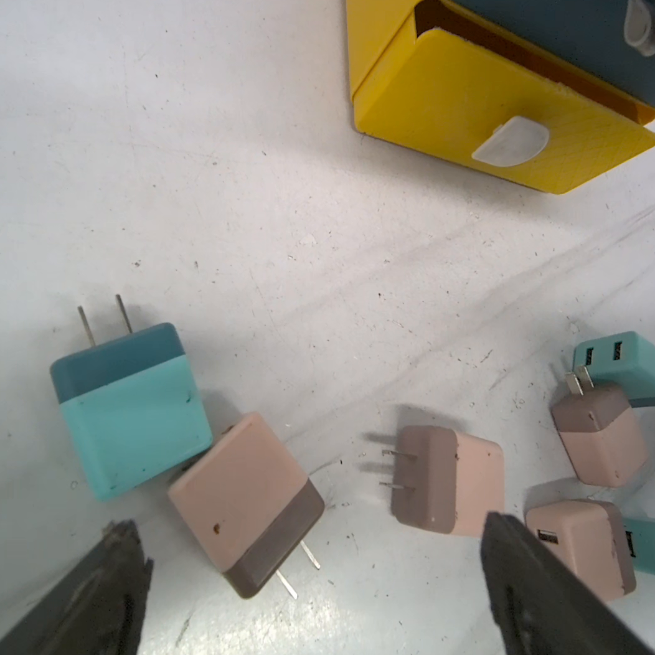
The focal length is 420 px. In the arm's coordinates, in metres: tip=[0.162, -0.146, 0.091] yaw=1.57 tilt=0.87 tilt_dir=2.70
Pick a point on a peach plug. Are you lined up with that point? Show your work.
Peach plug: pixel (244, 504)
Spot straight below the gripper: (226, 499)
Gap right in the picture ≈ 0.006 m
Gap up in the picture ≈ -0.002 m
Picture right, in the arm's axes = (cos(yaw), sin(yaw)) = (cos(1.57), sin(1.57)) = (0.001, 1.000)
Picture up, in the arm's axes = (-sin(yaw), cos(yaw)) = (-1.000, 0.001)
Move = gap right × picture right + gap up × picture up = 0.006 × (0.001, 1.000) + (-0.002) × (-1.000, 0.001) = (0.002, 0.006) m
Target = tip + move = (0.162, -0.146) + (0.002, 0.006) = (0.164, -0.140) m
Distance to move = √(0.002² + 0.006²) = 0.006 m
Lined up (within 0.02 m)? 0.006 < 0.02, so yes
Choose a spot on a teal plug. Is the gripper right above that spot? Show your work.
Teal plug: pixel (131, 406)
Spot straight below the gripper: (226, 499)
Gap right in the picture ≈ -0.034 m
Gap up in the picture ≈ 0.029 m
Picture right, in the arm's axes = (cos(yaw), sin(yaw)) = (cos(1.57), sin(1.57)) = (0.001, 1.000)
Picture up, in the arm's axes = (-sin(yaw), cos(yaw)) = (-1.000, 0.001)
Move = gap right × picture right + gap up × picture up = -0.034 × (0.001, 1.000) + 0.029 × (-1.000, 0.001) = (-0.029, -0.034) m
Target = tip + move = (0.162, -0.146) + (-0.029, -0.034) = (0.133, -0.180) m
Distance to move = √((-0.029)² + (-0.034)²) = 0.045 m
Lined up (within 0.02 m)? 0.045 ≥ 0.02, so no
